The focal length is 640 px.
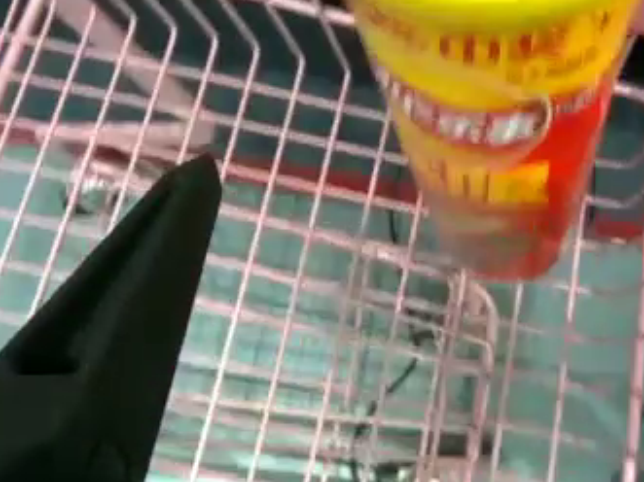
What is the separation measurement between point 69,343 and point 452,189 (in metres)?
0.110

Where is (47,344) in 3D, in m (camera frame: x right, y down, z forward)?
(-0.036, 0.014, 0.093)

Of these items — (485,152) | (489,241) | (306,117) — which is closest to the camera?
(485,152)

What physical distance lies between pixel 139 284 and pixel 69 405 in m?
0.023

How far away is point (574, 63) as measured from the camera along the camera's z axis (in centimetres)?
11.0

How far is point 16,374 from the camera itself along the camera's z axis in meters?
0.088

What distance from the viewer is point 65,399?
8.4cm

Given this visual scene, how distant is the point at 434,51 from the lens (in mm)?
110

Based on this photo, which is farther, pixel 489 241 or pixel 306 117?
pixel 306 117

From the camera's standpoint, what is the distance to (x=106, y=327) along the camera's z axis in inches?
3.71

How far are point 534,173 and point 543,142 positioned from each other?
0.017 meters

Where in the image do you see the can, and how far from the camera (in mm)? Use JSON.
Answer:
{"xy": [497, 102], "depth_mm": 120}

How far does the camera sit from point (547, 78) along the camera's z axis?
112 millimetres

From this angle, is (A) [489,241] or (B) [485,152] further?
(A) [489,241]

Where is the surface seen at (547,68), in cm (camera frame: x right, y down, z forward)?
(4.1, -3.1, 10.9)

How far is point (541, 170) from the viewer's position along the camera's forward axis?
152 mm

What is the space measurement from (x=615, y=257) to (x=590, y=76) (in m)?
0.850

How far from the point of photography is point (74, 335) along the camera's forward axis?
95mm
